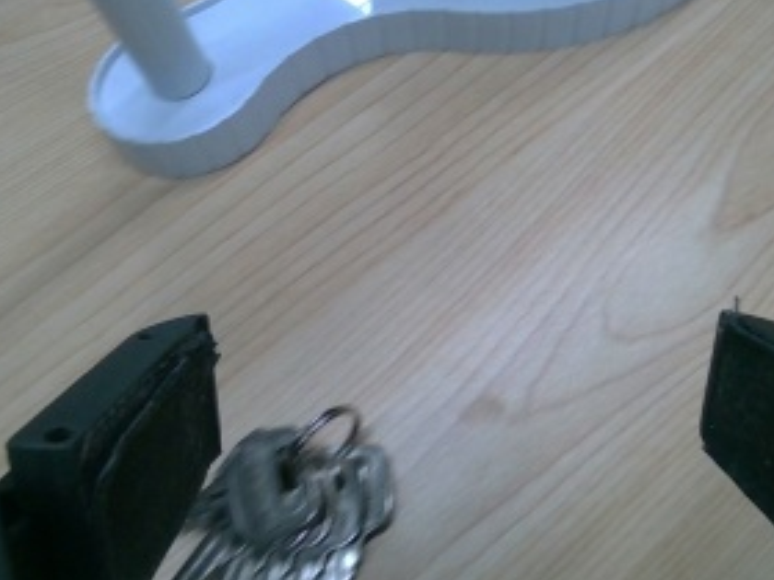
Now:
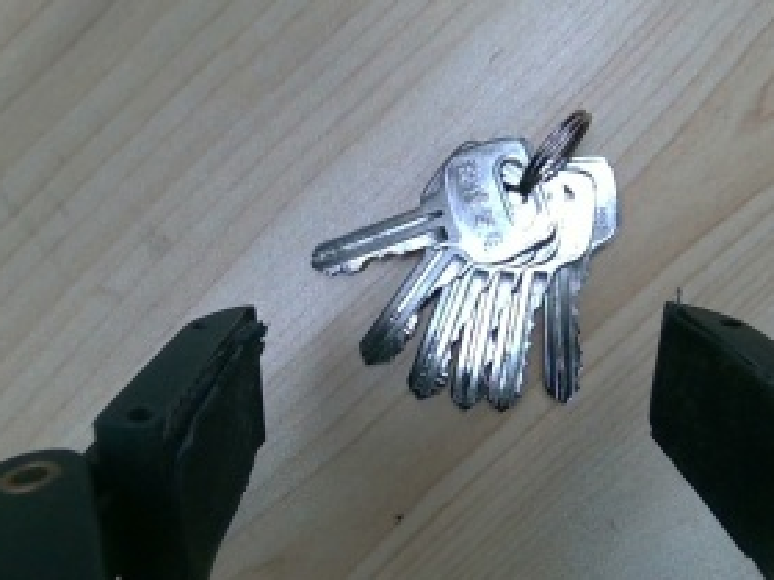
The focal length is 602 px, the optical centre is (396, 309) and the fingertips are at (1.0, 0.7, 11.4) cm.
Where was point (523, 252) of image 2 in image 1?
[297, 534]
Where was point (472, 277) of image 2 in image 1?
[247, 558]
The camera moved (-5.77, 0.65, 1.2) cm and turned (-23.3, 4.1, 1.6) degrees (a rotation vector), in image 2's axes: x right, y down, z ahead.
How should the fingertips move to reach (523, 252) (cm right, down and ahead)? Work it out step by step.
In image 1: (297, 534)
Lens distortion: small
Without the rotation = (297, 534) rotated by (23.3, -4.1, -1.6) degrees = (262, 284)
Shift in x = 262 - 523 = -261 px
Pixels from centre = 262 - 396 = -134 px
Depth = (focal length * move right - pixels from centre * move ahead) / shift = (602 * (-5.77) - (-134) * 1.2) / (-261) = (-3473.54 - (-160.8)) / (-261) = -3312.74 / (-261) = 12.7 cm
Right of the camera = (x - centre x) * depth / focal length = (523 - 396) * 12.7 / 602 = 2.7 cm
Down from the camera = (y - centre y) * depth / focal length = (252 - 309) * 12.7 / 602 = -1.2 cm
Offset = (right, down, depth) - fingertips = (2.7, -1.2, 12.7) - (1.0, 0.7, 11.4) = (1.7, -1.9, 1.3) cm
Would the fingertips close on that exact spot? no
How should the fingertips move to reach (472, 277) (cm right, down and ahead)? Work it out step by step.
In image 1: (247, 558)
Lens distortion: small
Without the rotation = (247, 558) rotated by (23.3, -4.1, -1.6) degrees = (217, 307)
Shift in x = 217 - 472 = -255 px
Pixels from centre = 217 - 396 = -179 px
Depth = (focal length * move right - pixels from centre * move ahead) / shift = (602 * (-5.77) - (-179) * 1.2) / (-255) = (-3473.54 - (-214.8)) / (-255) = -3258.74 / (-255) = 12.8 cm
Right of the camera = (x - centre x) * depth / focal length = (472 - 396) * 12.8 / 602 = 1.6 cm
Down from the camera = (y - centre y) * depth / focal length = (277 - 309) * 12.8 / 602 = -0.7 cm
Offset = (right, down, depth) - fingertips = (1.6, -0.7, 12.8) - (1.0, 0.7, 11.4) = (0.6, -1.4, 1.4) cm
Would the fingertips close on that exact spot? no
